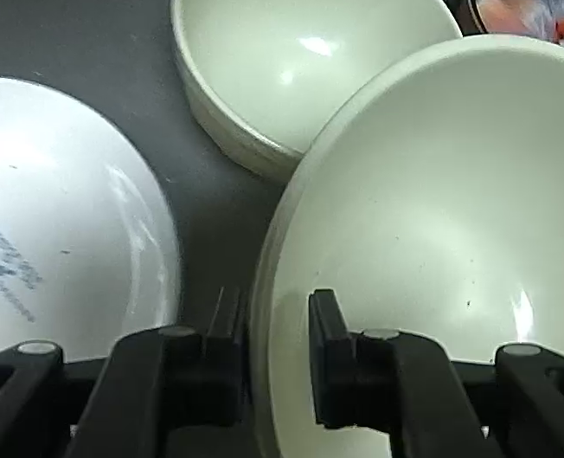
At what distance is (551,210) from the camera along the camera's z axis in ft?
0.574

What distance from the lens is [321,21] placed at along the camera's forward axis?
1.097 feet

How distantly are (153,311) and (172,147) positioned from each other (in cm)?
8.9

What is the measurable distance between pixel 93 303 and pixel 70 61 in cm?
12.9

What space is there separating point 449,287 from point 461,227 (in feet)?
0.058

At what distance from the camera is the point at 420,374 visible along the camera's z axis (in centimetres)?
9.0

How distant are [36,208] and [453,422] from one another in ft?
0.784

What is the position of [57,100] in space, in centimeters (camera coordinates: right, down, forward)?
(-9.9, -5.5, 26.8)

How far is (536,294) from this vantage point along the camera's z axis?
0.182 m

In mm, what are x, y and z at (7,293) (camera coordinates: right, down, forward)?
(-117, 30, 258)

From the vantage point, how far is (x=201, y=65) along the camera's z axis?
1.004 ft

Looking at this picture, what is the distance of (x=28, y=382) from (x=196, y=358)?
3.1cm

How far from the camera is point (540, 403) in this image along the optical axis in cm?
7.9

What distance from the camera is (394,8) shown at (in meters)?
0.317

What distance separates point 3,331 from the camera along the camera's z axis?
25.2 centimetres

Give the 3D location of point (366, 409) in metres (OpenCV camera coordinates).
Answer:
(0.014, 0.030, 0.102)

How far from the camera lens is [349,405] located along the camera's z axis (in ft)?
0.336
